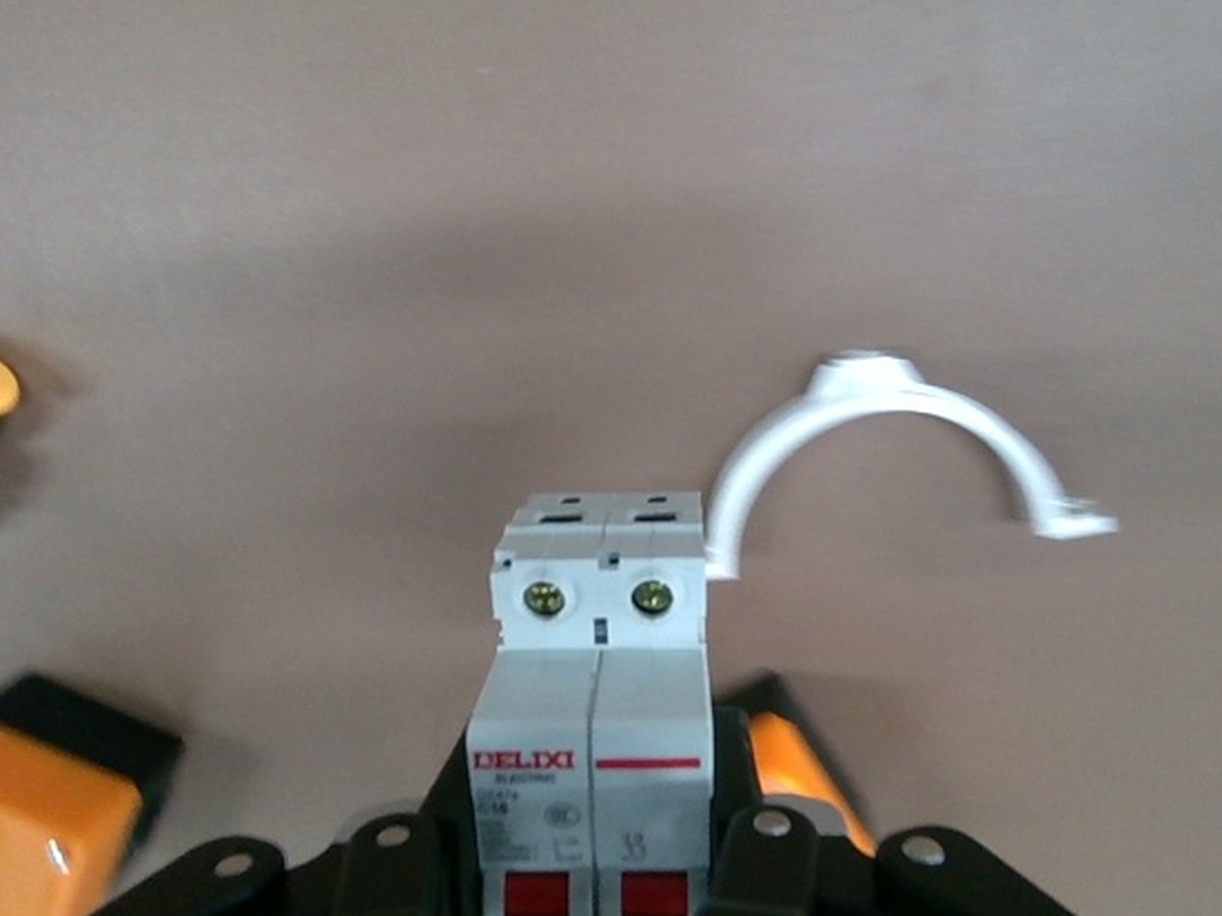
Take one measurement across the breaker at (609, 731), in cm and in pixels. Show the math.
Real size ~ 3.6 cm
Endpoints: (466, 731), (713, 731)
Apparent size = 713 - 466 = 247 px
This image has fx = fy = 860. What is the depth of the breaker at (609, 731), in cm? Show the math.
Distance from the camera = focal length * real size / apparent size = 860 * 3.6 / 247 = 12.5 cm
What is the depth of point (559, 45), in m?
0.280
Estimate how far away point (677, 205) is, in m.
0.292
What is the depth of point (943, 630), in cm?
33.2
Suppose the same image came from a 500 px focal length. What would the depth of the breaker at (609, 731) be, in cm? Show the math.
Distance from the camera = focal length * real size / apparent size = 500 * 3.6 / 247 = 7.3 cm
